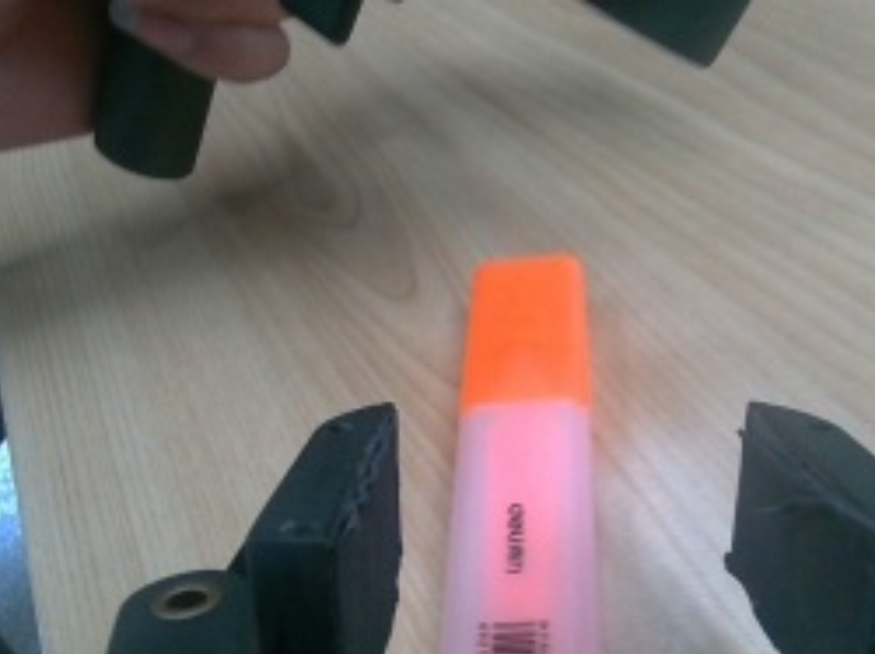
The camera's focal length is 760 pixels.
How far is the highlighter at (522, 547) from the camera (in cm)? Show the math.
True span ≈ 2.3 cm
Opposite edges: (449, 547), (593, 547)
Span in pixels = 593 - 449 = 144 px
Depth = focal length × true span / span in pixels = 760 × 2.3 / 144 = 12.1 cm
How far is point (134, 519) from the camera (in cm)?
15.7
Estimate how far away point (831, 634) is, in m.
0.078
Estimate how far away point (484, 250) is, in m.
0.192
